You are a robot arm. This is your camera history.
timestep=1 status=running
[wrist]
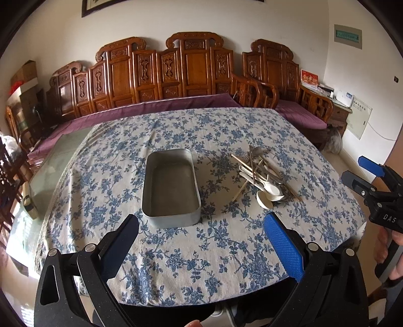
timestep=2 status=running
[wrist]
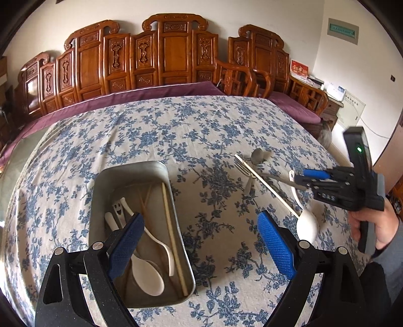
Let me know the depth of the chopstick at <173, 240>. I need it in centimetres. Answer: 21.0
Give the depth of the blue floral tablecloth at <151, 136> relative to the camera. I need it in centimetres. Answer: 38.0
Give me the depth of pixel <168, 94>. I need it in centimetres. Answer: 86.8
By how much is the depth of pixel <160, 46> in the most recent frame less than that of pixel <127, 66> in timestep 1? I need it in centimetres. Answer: 18.8
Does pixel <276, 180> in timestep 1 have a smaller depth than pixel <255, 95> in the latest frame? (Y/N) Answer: Y.
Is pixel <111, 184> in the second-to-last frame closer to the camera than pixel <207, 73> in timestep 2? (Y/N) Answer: Y.
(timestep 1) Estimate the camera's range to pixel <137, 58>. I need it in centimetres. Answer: 103.5
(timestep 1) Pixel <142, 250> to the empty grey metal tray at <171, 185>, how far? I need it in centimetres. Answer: 18.6
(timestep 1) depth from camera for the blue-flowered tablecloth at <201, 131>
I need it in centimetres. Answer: 61.0
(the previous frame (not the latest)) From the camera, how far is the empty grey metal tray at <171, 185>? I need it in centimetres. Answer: 40.5
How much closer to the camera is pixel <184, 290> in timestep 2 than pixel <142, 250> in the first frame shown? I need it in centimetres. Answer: 11.7
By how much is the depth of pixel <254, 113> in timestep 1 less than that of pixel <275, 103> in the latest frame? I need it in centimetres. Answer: 12.2
